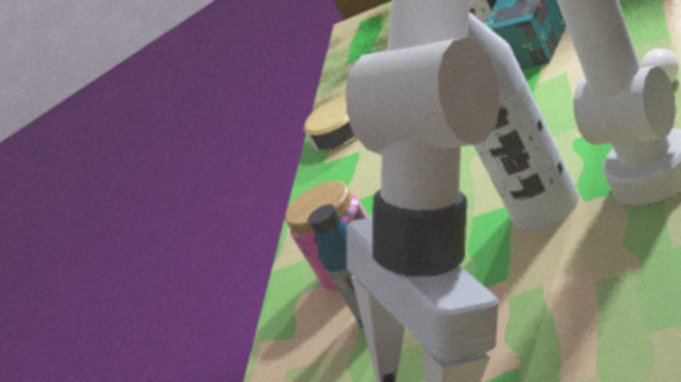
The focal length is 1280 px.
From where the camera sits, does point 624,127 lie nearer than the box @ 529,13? yep
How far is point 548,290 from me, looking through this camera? 1.21m
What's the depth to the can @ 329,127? 1.67m
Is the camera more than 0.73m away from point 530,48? yep
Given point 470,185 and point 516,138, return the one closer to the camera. point 516,138
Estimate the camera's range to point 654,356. 1.07m
